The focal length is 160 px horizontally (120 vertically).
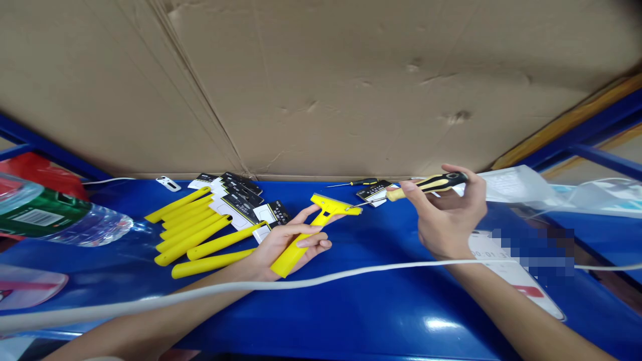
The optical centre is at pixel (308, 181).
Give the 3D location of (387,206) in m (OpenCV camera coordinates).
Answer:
(0.198, 0.085, 0.397)

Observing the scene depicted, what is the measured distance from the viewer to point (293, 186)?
17.93 inches

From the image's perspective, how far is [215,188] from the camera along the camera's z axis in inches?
15.99

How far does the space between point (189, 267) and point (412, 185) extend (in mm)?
396

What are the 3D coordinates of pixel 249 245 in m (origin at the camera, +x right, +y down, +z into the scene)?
(-0.118, 0.171, 0.319)

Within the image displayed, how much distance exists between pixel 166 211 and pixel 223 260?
0.748ft

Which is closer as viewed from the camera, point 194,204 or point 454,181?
point 454,181

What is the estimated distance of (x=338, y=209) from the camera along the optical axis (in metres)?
0.305

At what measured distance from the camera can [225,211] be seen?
34.6 centimetres

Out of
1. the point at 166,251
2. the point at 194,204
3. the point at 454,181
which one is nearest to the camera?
the point at 454,181

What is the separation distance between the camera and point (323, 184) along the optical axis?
0.461 metres

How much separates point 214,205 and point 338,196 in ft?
0.977

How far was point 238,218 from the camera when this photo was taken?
0.346 meters

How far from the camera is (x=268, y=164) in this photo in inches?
16.04

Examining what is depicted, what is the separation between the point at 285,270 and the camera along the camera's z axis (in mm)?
226

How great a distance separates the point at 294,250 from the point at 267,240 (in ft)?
0.150

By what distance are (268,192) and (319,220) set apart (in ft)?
0.680

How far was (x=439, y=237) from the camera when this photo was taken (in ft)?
0.684

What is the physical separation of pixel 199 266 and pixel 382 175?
0.486 m

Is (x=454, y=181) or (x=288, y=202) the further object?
(x=288, y=202)

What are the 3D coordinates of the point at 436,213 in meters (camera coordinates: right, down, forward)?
(0.171, 0.057, 0.211)

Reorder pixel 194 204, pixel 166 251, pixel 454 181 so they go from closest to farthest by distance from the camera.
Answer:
pixel 454 181, pixel 166 251, pixel 194 204
